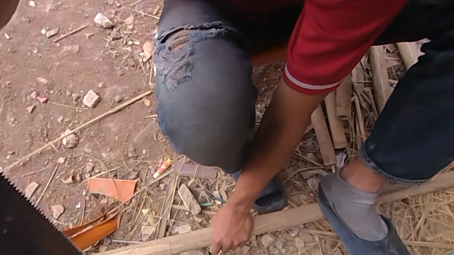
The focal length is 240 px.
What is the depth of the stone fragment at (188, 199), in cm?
72.6
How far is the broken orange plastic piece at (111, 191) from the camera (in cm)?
76.9
